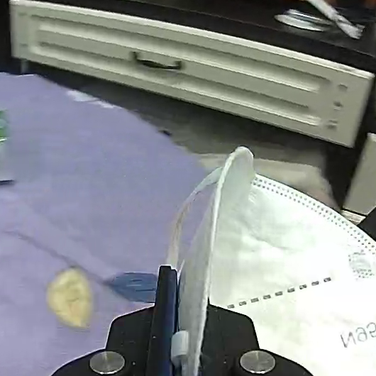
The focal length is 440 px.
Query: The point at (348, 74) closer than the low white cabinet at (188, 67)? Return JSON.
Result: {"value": true}
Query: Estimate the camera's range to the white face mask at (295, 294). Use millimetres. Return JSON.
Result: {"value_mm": 135}
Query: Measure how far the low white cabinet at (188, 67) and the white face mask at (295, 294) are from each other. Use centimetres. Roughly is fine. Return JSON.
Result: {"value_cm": 71}
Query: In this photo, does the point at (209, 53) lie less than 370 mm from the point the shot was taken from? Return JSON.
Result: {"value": false}
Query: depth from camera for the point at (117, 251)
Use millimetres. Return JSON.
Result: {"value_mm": 305}
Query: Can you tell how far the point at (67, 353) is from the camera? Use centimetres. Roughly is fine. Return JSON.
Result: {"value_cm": 23}
